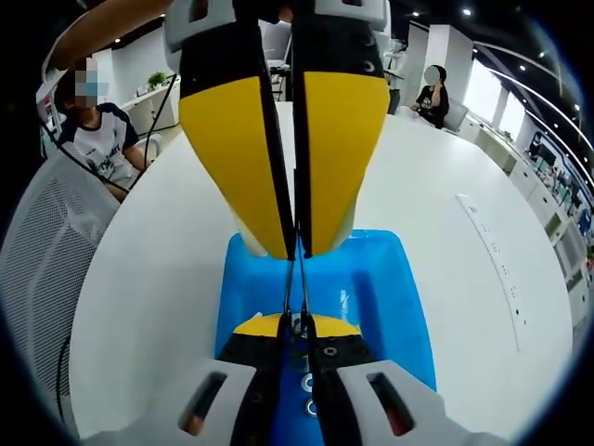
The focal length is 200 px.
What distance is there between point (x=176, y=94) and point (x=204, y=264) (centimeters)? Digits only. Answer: 347.7
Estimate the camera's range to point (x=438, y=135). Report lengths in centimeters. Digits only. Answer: 51.1
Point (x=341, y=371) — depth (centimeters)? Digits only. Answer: 5.4
